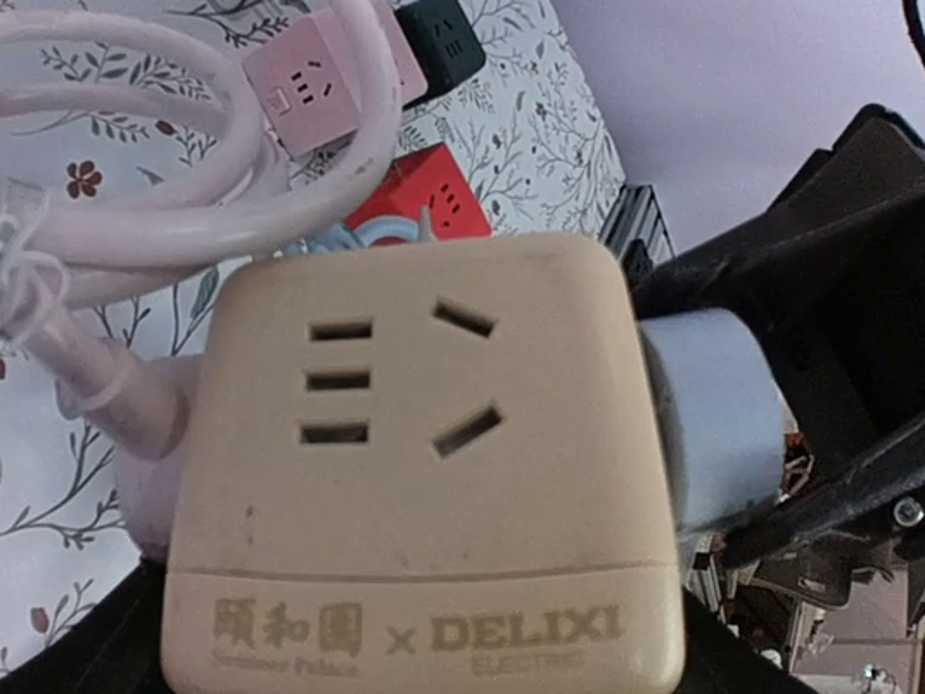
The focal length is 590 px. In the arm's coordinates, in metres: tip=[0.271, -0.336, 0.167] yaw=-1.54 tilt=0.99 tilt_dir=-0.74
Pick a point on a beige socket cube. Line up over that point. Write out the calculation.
Beige socket cube: at (410, 459)
Where the gripper would land: (92, 471)
Error right in the picture: about -0.024 m (measured parallel to the ground, though from here the point appears right of the landing spot)
Error up in the picture: about 0.026 m
Picture right, in the arm's axes = (cos(yaw), sin(yaw)) = (cos(-1.54), sin(-1.54)) = (0.031, -1.000)
Picture up, in the arm's axes = (-sin(yaw), cos(yaw)) = (1.000, 0.031)
Move = error right * picture right + error up * picture up = -0.024 * (0.031, -1.000) + 0.026 * (1.000, 0.031) = (0.025, 0.025) m
New position = tip + move = (0.271, -0.336) + (0.025, 0.025) = (0.296, -0.311) m
Distance to move = sqrt(0.025^2 + 0.025^2) = 0.035 m
Lined up before the move (within 0.02 m)? 0.035 >= 0.02, so no
